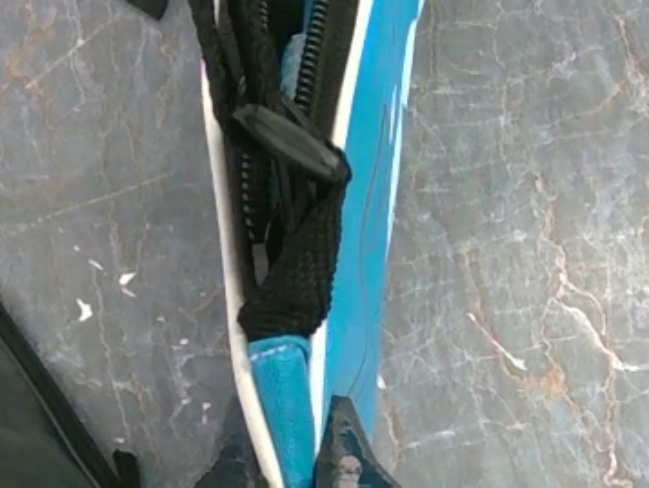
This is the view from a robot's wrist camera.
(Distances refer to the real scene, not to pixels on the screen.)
Can you measure the point at (471, 188) to the point at (88, 290)? 7.3 inches
Which has the larger distance to the camera, the point at (88, 290) or the point at (317, 361)? the point at (88, 290)
depth from camera for the point at (471, 188) 14.1 inches
